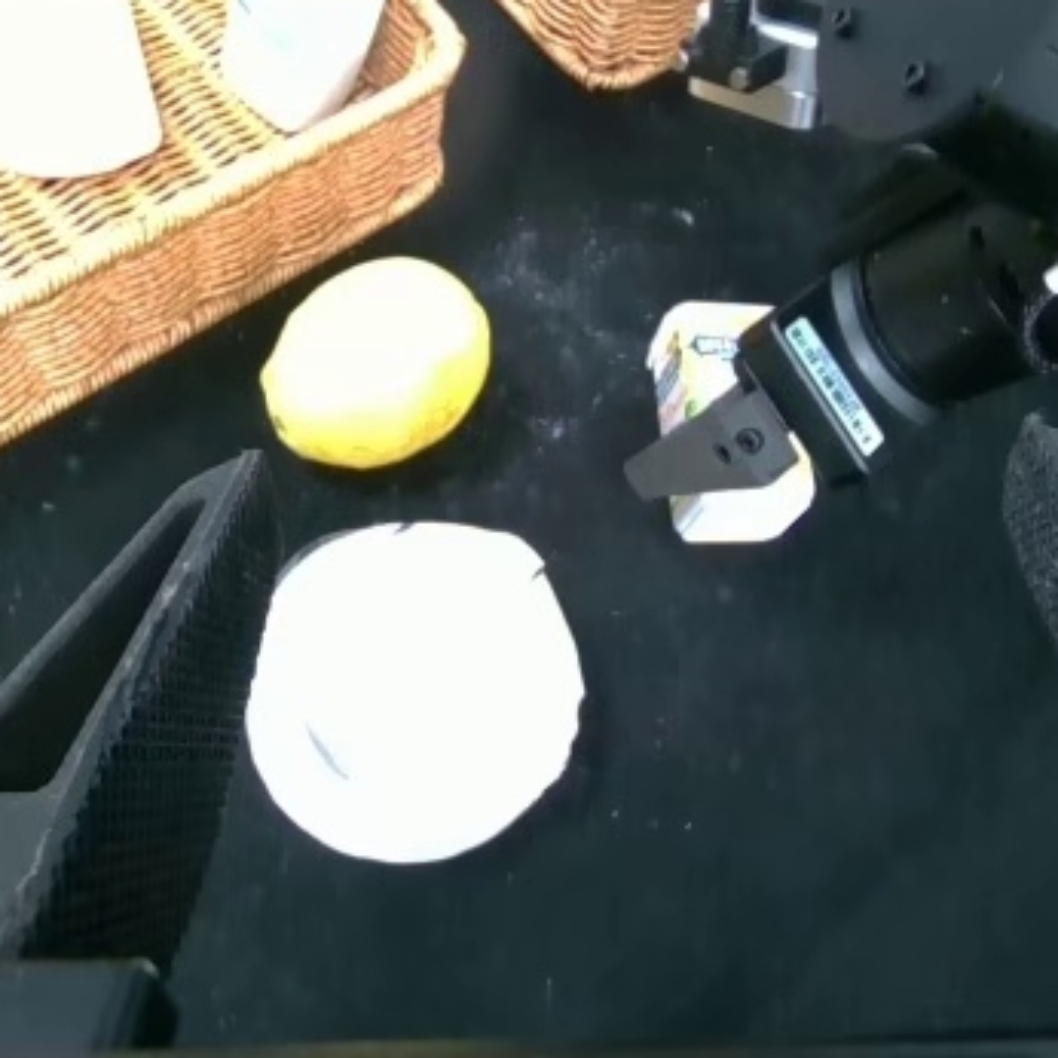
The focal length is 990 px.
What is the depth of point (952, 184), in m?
0.253
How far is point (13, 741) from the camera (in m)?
0.080
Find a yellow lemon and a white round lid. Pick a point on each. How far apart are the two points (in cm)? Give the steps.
Yellow lemon: pixel (377, 368), depth ≈ 31.8 cm
White round lid: pixel (417, 692), depth ≈ 30.5 cm
Offset in the image plane ≈ 10.3 cm
Depth offset = 31.8 − 30.5 = 1.3 cm
Distance = √(offset in the image plane² + depth offset²) = √(10.3² + 1.3²) = 10.4 cm
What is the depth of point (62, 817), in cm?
7.3
